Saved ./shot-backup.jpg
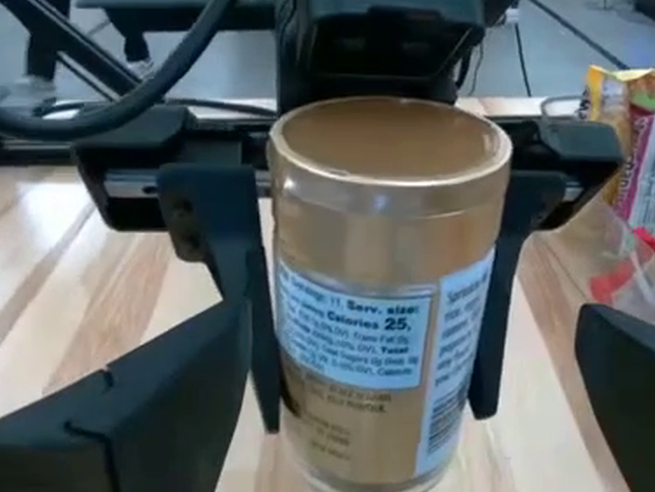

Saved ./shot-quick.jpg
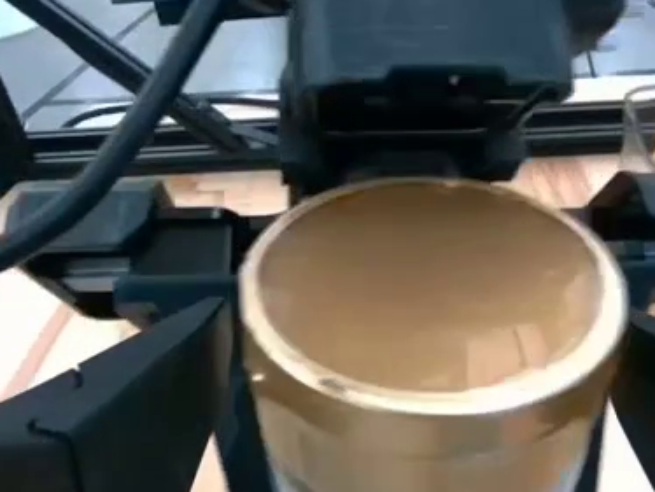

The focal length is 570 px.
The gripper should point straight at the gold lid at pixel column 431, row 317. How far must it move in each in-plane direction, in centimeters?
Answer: Right 0.1 cm / up 0.8 cm.
